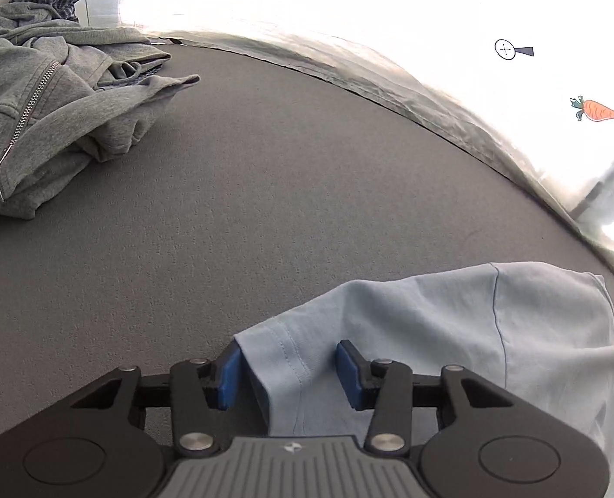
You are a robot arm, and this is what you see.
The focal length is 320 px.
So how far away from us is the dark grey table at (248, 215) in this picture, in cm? 22.1 cm
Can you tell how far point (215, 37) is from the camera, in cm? 41.2 cm
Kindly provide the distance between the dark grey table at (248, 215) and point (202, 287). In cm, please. 6.4 cm
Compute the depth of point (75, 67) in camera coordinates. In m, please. 0.229 m
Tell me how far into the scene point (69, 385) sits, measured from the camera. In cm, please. 12.4 cm
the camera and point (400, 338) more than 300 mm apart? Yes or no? no
